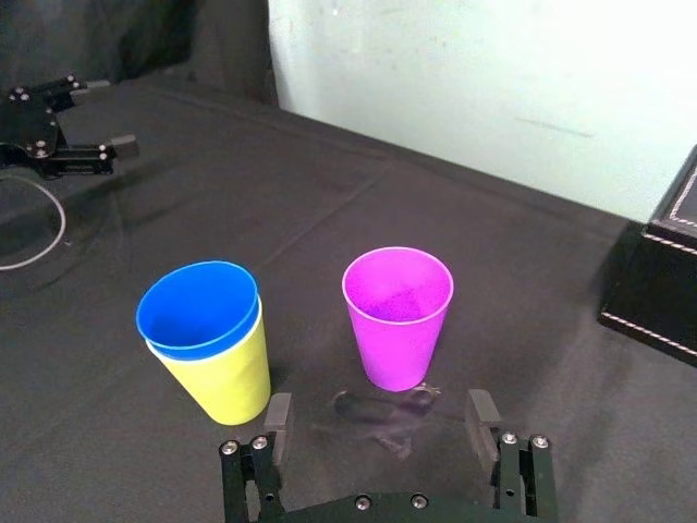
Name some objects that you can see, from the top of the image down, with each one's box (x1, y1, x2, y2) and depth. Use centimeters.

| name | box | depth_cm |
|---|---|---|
| black leather box | [599, 147, 697, 365] | 28.5 |
| pink plastic cup | [342, 246, 454, 391] | 29.4 |
| blue plastic cup | [136, 260, 259, 361] | 26.2 |
| yellow plastic cup | [146, 301, 271, 425] | 23.8 |

